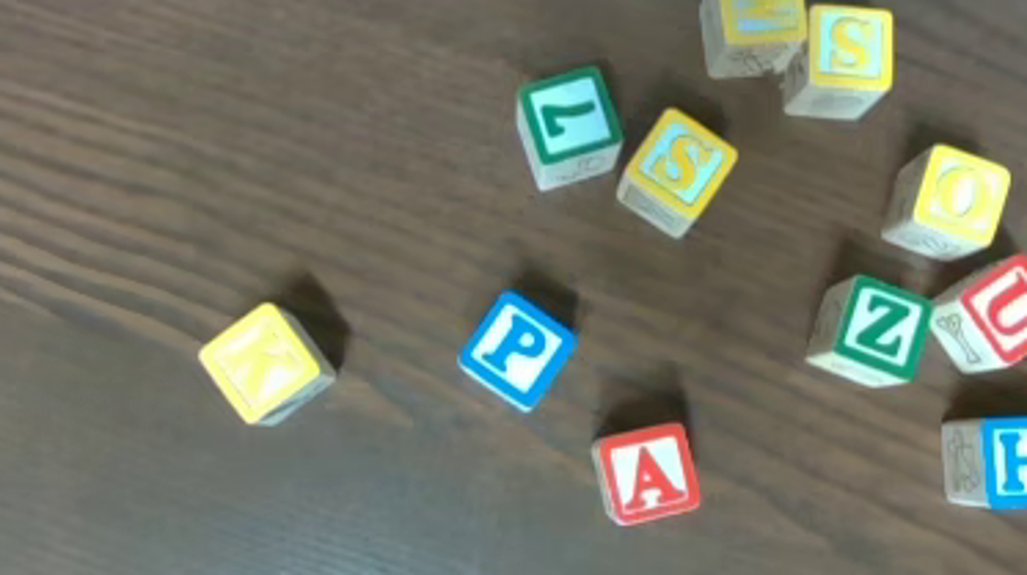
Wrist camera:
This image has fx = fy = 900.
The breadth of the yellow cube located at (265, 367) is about 3.3 cm.
